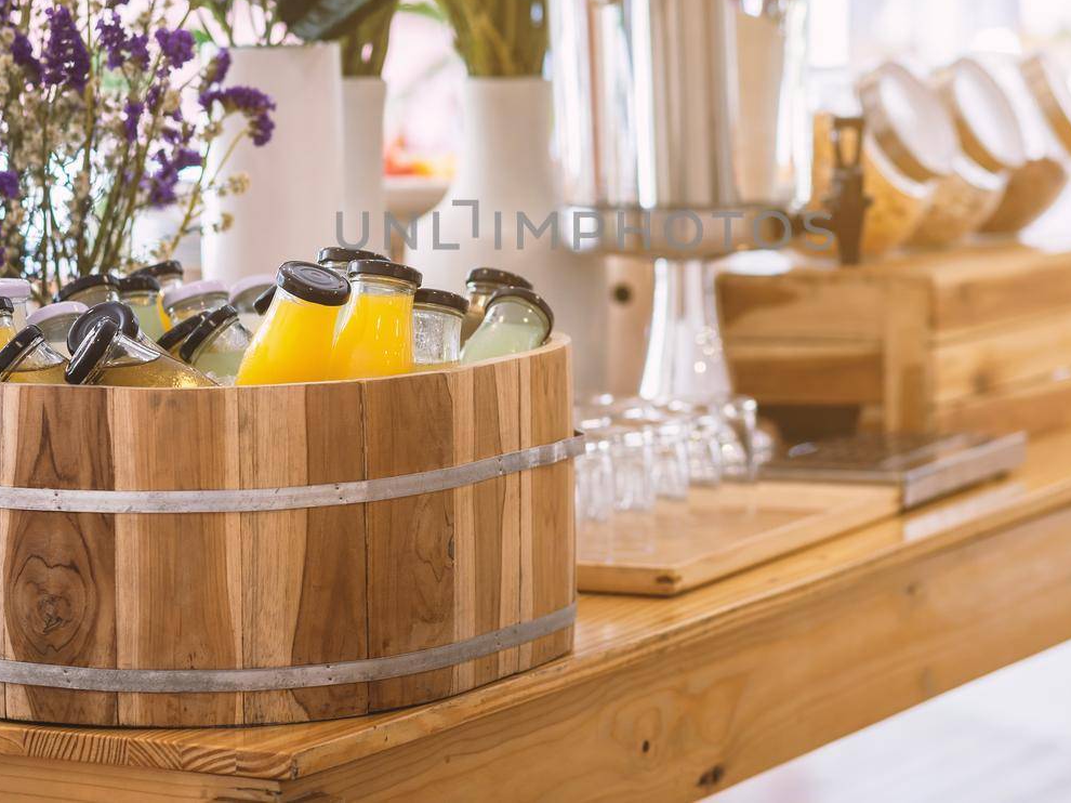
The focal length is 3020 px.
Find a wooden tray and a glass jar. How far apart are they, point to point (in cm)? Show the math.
Wooden tray: at (718, 535), depth ≈ 238.2 cm
Glass jar: at (973, 154), depth ≈ 302.9 cm
Gap in the image plane ≈ 42.4 cm
Depth gap = 302.9 - 238.2 = 64.7 cm
Distance = sqrt(gap in the image plane^2 + depth gap^2) = sqrt(42.4^2 + 64.7^2) = 77.4 cm
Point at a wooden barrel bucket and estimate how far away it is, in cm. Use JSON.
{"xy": [242, 543], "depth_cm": 189.2}
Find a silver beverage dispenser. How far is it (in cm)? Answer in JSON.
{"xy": [681, 55], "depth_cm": 263.3}
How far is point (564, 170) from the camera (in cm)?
272.2
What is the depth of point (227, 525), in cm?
188.8
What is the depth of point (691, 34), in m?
2.630
